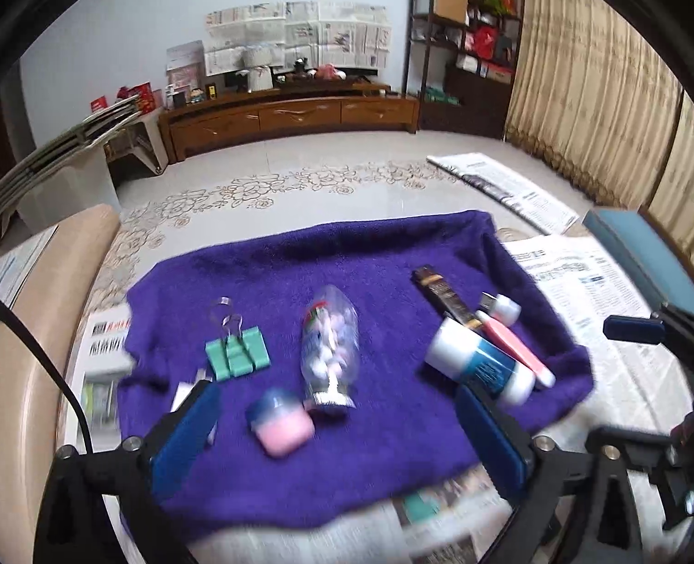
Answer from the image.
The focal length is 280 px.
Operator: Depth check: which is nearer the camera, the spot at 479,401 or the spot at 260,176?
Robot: the spot at 479,401
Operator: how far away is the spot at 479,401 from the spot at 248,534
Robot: 15.3 centimeters
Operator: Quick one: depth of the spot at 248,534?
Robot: 11.0 centimeters
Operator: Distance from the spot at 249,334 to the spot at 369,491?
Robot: 12.7 centimeters
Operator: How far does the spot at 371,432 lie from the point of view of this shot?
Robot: 16.1 centimeters
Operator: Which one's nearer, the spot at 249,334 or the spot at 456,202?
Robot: the spot at 249,334
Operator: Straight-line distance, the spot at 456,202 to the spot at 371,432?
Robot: 33.5 centimeters
